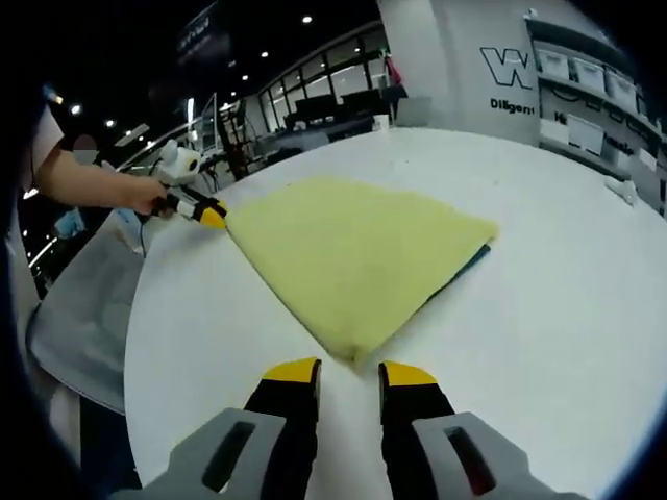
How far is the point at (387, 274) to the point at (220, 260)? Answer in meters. 0.224 meters
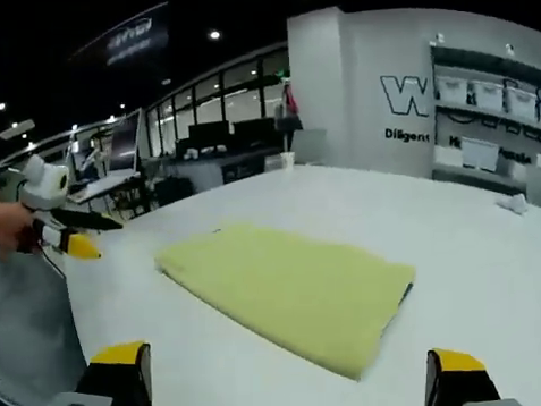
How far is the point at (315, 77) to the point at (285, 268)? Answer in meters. 2.732 meters
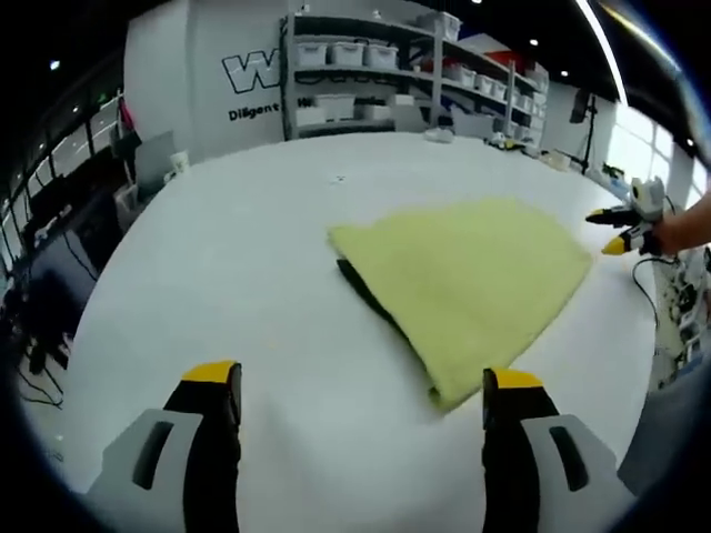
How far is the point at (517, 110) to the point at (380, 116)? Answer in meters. 3.033 meters
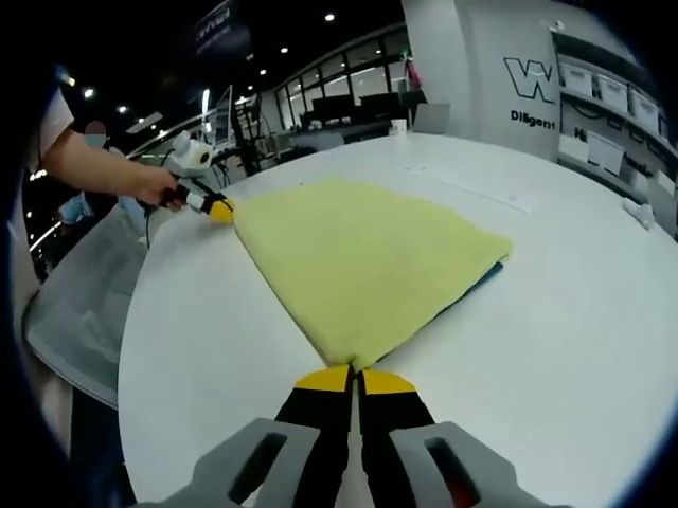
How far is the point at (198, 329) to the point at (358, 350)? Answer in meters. 0.157 meters
